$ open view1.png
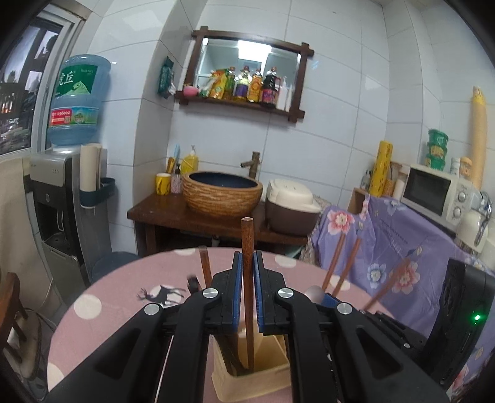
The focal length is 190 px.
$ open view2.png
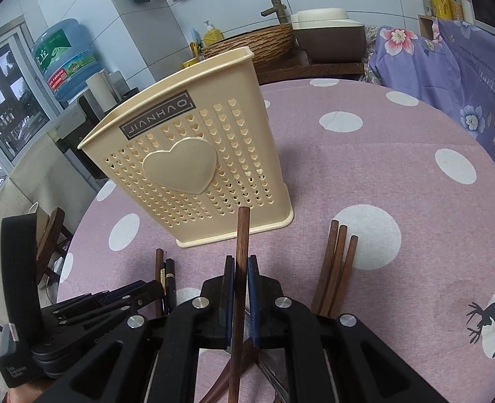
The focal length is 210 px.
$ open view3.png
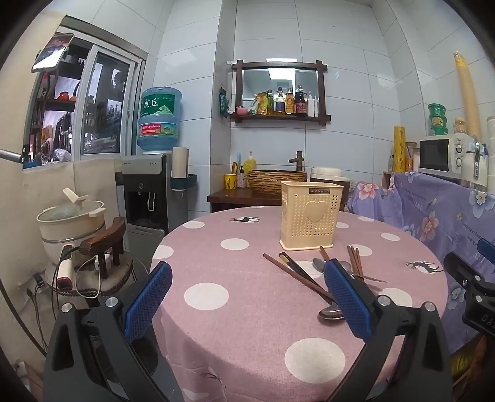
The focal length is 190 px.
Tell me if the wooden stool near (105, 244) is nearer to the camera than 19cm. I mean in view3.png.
nope
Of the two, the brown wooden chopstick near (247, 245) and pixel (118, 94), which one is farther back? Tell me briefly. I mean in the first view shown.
It's pixel (118, 94).
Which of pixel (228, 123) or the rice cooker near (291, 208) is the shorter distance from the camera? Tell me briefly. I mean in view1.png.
The rice cooker near (291, 208) is closer.
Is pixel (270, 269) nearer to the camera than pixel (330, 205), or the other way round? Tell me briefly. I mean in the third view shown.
Pixel (270, 269) sits closer.
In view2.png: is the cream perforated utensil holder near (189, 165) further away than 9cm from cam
yep
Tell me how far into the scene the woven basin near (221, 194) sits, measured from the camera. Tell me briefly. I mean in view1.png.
72.5cm or so.
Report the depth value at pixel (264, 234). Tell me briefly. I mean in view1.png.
75.0cm, roughly.
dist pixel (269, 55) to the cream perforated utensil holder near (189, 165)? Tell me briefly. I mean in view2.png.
67.3cm
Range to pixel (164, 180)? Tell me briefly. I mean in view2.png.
15.0cm or so.
